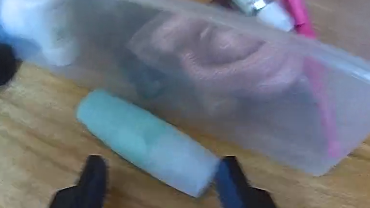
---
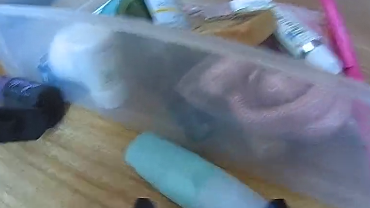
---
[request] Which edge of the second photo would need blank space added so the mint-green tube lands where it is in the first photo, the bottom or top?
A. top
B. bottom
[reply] B.
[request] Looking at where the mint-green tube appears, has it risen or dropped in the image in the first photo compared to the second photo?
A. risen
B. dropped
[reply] A.
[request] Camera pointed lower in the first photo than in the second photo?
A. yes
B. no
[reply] A.
